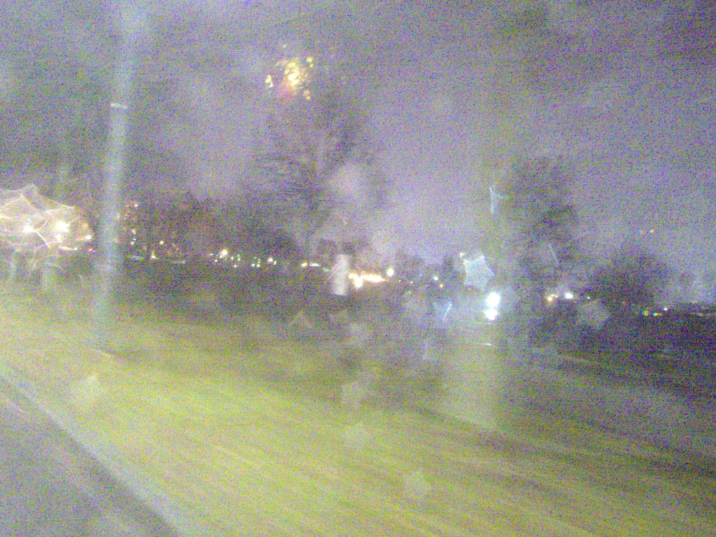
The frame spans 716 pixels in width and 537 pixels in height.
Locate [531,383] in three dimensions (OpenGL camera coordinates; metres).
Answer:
(2.84, -1.81, -7.12)

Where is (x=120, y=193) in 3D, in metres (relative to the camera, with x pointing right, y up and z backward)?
(-3.18, 0.97, -5.97)

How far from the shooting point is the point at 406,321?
49.2 ft

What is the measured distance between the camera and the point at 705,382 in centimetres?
915

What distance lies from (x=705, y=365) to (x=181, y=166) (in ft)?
53.0

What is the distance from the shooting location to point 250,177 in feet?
57.5

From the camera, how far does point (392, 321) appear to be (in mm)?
14584

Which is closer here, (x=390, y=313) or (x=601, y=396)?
(x=601, y=396)

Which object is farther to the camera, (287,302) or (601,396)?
(287,302)

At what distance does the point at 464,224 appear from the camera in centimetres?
407

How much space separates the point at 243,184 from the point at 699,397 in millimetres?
13451

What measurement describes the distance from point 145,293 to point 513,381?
12948mm

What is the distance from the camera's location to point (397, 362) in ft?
25.3

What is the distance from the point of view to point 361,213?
16279mm

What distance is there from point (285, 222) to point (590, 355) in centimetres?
1020

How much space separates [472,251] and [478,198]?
467 mm

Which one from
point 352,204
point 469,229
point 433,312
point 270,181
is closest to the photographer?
point 469,229

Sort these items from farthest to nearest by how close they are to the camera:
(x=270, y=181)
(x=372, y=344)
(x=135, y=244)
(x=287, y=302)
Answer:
(x=135, y=244) > (x=287, y=302) > (x=270, y=181) > (x=372, y=344)

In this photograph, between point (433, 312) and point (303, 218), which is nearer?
point (303, 218)

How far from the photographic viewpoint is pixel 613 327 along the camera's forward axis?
875 inches

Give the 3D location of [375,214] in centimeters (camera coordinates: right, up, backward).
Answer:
(69, 207, -1773)

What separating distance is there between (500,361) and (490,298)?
531 mm

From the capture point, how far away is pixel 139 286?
58.8ft
